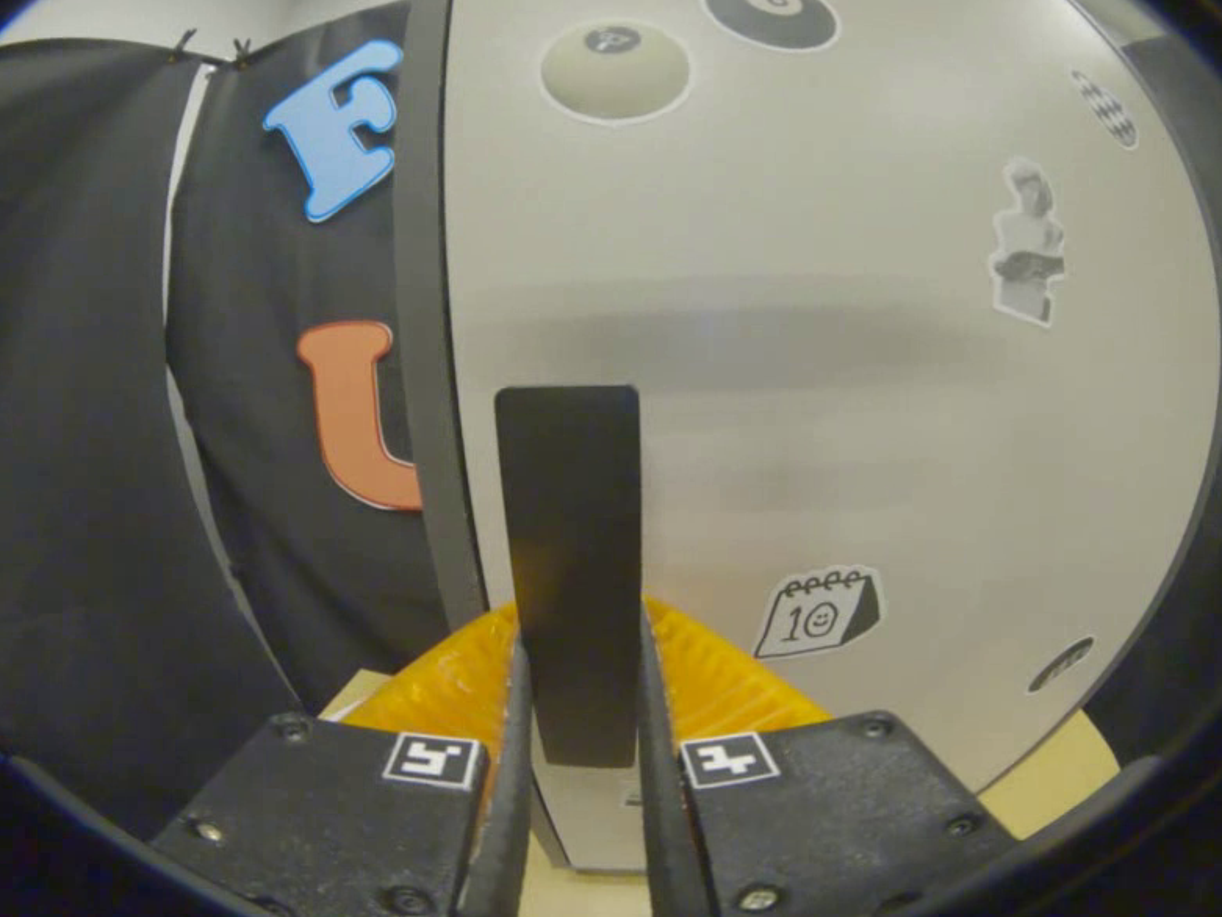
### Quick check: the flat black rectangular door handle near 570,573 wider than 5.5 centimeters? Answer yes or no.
No

